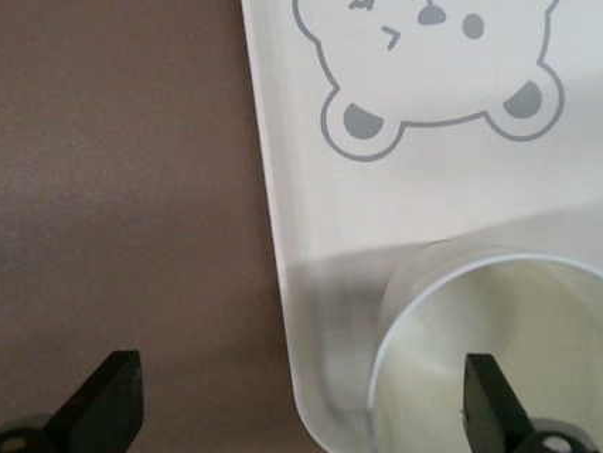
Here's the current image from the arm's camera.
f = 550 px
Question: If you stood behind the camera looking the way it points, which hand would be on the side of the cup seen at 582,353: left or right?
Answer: right

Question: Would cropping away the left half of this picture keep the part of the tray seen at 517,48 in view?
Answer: yes

